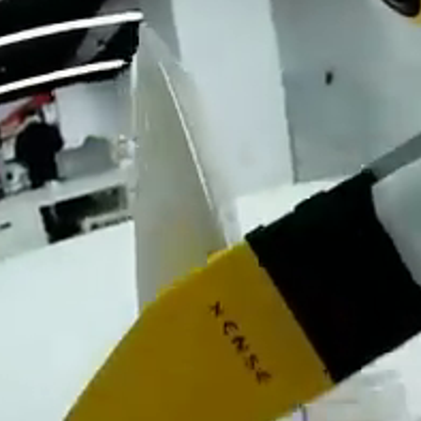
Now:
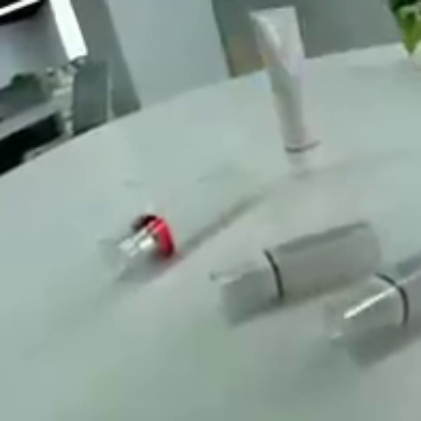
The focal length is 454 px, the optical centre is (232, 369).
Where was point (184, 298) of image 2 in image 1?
hidden
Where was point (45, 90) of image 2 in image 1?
[114, 158]
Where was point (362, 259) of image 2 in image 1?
[387, 406]
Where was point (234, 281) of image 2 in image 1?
hidden
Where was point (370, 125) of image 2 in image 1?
hidden
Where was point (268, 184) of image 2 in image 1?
hidden
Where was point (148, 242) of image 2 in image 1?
hidden
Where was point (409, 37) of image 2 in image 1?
out of view
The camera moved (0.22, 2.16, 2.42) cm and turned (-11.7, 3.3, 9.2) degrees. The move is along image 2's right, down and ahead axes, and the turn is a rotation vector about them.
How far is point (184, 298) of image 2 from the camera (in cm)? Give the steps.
In image 1: hidden, so can't triangulate
Depth by eye: about 33.3 cm
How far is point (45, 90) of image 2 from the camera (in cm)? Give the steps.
In image 1: (114, 158)
Lens distortion: too large to triangulate
Depth by eye: about 294.4 cm
